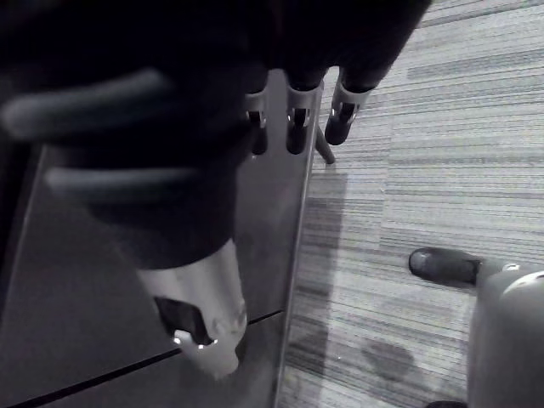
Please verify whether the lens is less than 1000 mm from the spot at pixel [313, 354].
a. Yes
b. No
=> a
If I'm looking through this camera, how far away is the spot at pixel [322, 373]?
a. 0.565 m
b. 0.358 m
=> a
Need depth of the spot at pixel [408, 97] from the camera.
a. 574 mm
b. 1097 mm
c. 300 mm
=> a
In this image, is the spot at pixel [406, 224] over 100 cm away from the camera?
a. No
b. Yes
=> a
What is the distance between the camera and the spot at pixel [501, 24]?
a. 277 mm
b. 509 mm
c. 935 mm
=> b
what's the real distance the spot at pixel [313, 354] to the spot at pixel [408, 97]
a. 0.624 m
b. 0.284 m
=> a
